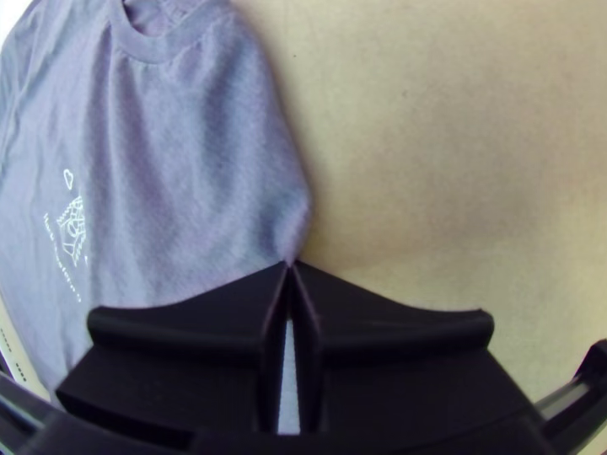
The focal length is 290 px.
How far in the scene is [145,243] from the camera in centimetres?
12.7

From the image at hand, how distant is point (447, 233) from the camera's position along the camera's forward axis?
0.330 ft

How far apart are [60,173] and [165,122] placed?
116 mm

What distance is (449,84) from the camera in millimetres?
90

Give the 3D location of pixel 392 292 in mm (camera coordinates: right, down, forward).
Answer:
(36, 27, 111)

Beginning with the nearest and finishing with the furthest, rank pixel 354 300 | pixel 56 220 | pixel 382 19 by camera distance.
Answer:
1. pixel 354 300
2. pixel 382 19
3. pixel 56 220

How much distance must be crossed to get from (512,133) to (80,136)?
0.225 m

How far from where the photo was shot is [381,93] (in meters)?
0.098

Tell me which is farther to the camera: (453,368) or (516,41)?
(516,41)

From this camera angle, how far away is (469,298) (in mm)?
102

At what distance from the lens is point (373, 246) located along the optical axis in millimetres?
110

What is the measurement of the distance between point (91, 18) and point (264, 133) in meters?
0.178

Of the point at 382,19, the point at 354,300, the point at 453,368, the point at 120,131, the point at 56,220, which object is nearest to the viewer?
the point at 453,368

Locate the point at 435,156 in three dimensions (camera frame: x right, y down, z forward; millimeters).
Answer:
(49, -25, 97)

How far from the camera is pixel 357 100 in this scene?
101 mm

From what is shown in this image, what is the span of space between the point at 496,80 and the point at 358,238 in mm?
85

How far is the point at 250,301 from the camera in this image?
0.208ft

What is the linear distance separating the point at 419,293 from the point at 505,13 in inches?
4.94

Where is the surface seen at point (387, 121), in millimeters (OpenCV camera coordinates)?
(32, -39, 100)

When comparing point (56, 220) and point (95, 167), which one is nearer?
point (95, 167)

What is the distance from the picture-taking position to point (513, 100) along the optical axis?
0.083m

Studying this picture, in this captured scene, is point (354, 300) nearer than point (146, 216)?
Yes

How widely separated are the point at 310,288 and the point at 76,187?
166mm
